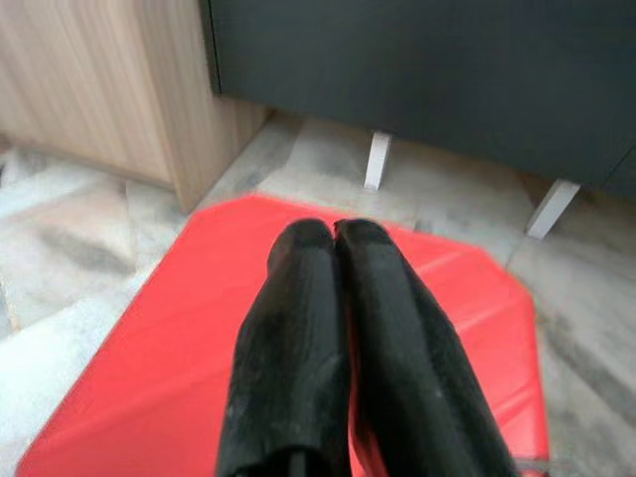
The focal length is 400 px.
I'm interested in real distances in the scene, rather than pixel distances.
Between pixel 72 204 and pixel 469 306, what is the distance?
0.96 metres

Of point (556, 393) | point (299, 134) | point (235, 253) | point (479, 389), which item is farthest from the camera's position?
point (299, 134)

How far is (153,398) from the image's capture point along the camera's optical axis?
0.22 m

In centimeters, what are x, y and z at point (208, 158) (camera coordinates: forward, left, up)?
(93.0, 25.8, 17.9)

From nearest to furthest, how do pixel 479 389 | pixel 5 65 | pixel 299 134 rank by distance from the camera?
1. pixel 479 389
2. pixel 5 65
3. pixel 299 134

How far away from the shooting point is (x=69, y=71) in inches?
29.33

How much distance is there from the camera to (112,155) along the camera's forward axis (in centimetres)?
87.8

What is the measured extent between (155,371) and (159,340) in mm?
20

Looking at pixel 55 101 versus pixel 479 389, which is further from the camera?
pixel 55 101

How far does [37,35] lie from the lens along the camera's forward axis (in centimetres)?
71.3

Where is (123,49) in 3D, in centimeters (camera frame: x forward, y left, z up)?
(66.4, 32.6, 31.1)

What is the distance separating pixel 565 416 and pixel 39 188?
1.21 m

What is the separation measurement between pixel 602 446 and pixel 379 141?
0.69 metres

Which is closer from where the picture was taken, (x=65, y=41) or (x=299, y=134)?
(x=65, y=41)

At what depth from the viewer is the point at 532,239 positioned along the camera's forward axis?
92.0 cm

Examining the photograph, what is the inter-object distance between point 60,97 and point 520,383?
935 mm

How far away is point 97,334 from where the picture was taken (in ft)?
2.39

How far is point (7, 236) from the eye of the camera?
0.87m

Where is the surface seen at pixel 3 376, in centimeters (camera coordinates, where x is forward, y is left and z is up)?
(67.5, 53.3, -23.7)

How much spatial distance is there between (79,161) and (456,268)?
0.98 meters

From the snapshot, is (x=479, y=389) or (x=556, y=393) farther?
(x=556, y=393)

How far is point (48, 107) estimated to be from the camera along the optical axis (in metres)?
0.84

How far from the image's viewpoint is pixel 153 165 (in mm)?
851
